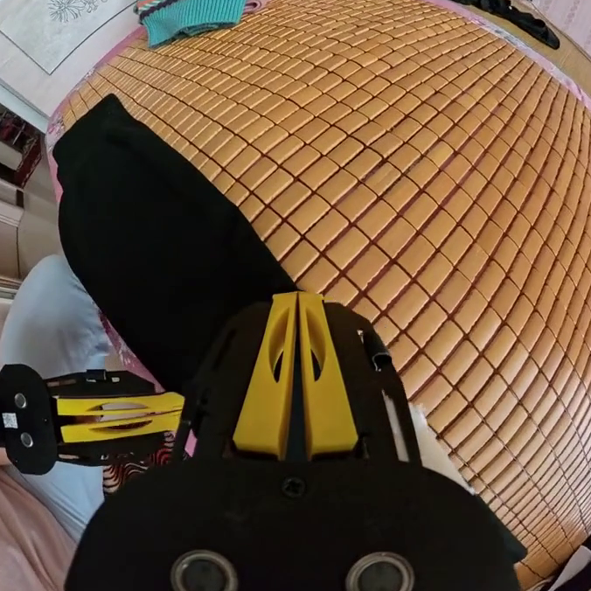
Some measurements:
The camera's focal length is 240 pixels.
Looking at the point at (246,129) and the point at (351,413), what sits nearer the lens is the point at (351,413).
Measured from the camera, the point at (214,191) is 8.0 in away.
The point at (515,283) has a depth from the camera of 6.2 in.
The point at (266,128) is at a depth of 8.3 in.
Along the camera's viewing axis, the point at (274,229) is 7.6 in out.
